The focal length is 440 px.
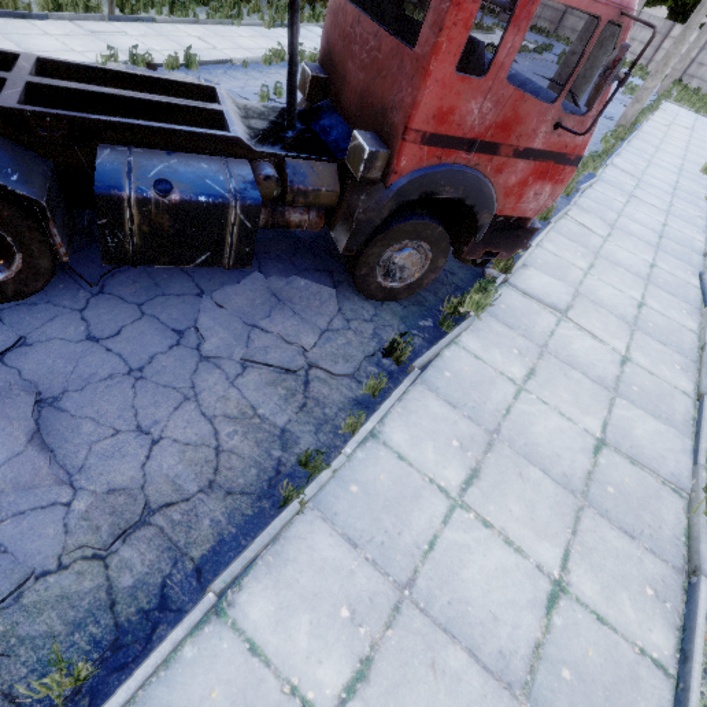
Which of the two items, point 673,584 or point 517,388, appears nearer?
point 673,584

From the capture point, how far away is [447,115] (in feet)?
13.0

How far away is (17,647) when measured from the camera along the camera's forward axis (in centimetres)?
254

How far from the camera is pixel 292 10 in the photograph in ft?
13.3

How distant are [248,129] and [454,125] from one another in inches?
86.6

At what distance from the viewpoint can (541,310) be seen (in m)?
6.94

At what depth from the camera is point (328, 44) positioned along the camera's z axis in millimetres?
5357

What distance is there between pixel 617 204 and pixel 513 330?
7.67 metres

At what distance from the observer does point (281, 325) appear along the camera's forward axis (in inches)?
197

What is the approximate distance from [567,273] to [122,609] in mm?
8049

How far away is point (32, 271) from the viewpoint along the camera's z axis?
3.84 meters

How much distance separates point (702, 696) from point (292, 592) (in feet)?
10.7

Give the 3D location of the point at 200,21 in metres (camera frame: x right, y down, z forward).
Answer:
(-4.70, -10.18, 12.51)

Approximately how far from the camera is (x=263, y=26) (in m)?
14.4

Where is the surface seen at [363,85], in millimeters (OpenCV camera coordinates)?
(97, -2907, 4601)

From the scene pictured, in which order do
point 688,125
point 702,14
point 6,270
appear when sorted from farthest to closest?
point 688,125
point 702,14
point 6,270

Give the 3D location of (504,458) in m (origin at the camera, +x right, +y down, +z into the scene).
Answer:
(1.52, 1.05, 4.69)

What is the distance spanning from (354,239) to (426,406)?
1.97 metres

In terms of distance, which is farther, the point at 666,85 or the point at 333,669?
the point at 666,85

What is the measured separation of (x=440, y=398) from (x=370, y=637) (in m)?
2.49

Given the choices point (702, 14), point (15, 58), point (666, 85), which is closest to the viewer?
point (15, 58)

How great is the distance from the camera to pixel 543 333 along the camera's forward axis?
6.51 metres

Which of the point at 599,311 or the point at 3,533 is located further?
the point at 599,311
